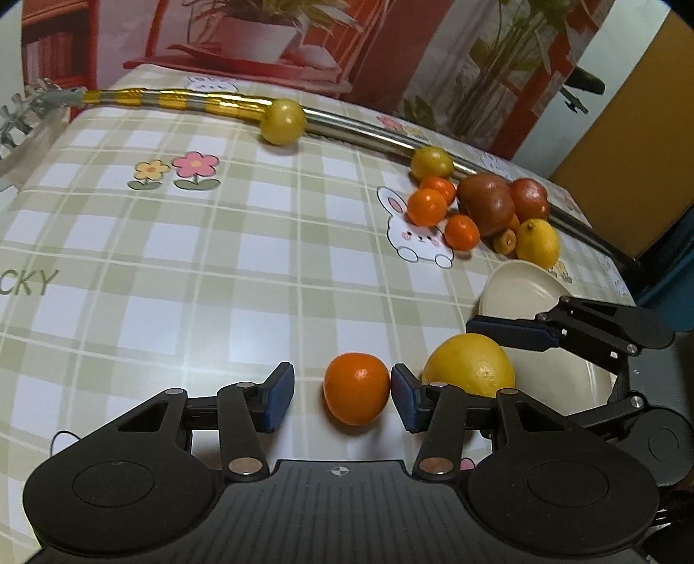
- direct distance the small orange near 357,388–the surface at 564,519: 10 centimeters
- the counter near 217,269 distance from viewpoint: 20 centimeters
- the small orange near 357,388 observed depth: 13 centimeters
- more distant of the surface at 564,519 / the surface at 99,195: the surface at 99,195
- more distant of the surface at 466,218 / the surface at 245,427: the surface at 466,218
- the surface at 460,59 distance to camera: 54 centimeters
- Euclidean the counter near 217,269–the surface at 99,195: 13 centimeters
